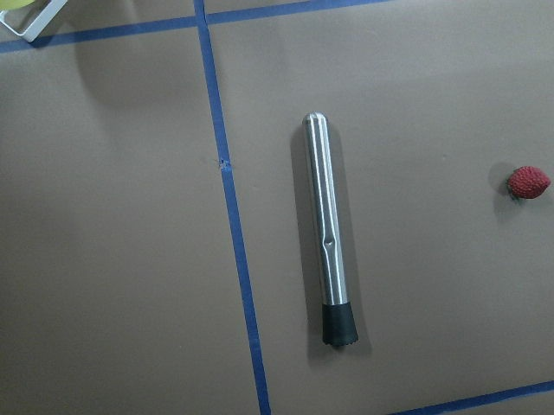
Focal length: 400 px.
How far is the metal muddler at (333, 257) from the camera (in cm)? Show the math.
Physical size ≈ 20.6 cm
Endpoints: (320, 113), (341, 345)
Apparent size = √((341 − 320)² + (345 − 113)²) = 233 px
Depth = focal length × physical size ÷ apparent size = 400 × 20.6 ÷ 233 = 35.4 cm
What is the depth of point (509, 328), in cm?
38.9
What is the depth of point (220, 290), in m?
0.370
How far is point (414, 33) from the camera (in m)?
0.382
